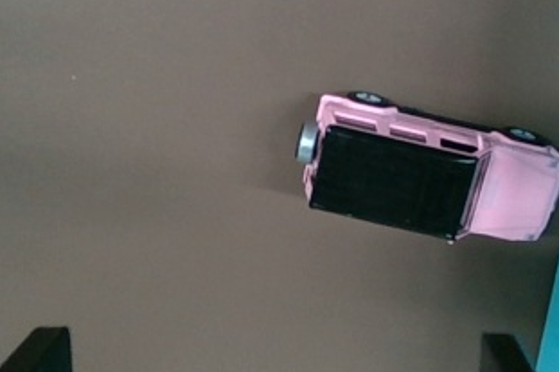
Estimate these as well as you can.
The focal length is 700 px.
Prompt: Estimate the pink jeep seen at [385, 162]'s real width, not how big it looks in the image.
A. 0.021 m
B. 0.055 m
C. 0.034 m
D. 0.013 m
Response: B.

